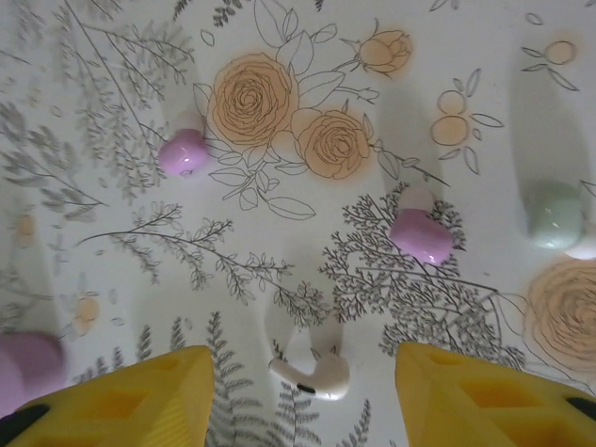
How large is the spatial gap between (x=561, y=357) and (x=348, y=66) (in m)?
0.129

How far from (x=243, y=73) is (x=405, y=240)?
97mm

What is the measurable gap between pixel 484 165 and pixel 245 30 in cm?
11.1

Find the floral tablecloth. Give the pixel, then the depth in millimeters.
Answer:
(279, 119), 152 millimeters

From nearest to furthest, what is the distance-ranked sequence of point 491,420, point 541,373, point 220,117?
point 491,420 < point 541,373 < point 220,117

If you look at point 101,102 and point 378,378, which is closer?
point 378,378

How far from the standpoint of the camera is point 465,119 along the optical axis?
0.131 metres

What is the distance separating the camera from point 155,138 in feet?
0.555

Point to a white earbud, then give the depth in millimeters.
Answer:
[330, 377], 137 millimeters

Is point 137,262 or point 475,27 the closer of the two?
point 475,27

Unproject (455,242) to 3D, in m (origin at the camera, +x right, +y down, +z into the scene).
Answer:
(0.057, 0.007, 0.133)

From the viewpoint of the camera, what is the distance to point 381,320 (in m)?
0.141

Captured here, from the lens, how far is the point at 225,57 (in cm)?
15.8

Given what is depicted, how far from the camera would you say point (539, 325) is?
4.93 inches

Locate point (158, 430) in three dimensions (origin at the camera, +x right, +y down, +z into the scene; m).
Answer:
(-0.023, 0.035, 0.061)

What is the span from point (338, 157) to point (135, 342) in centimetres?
12.8

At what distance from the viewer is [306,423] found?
150 mm

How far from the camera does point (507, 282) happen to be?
0.128m

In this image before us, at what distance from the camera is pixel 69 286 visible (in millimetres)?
185
